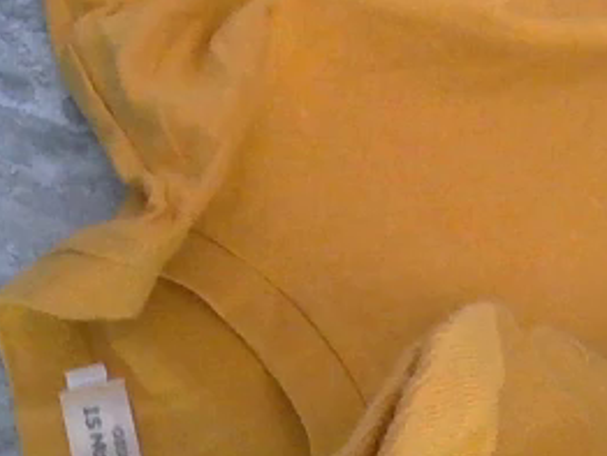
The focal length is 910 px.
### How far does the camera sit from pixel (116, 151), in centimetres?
Approximately 23 cm

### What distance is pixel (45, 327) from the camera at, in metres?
Approximately 0.23 m

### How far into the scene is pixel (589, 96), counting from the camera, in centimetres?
Approximately 28 cm

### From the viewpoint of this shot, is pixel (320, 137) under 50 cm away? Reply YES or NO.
YES

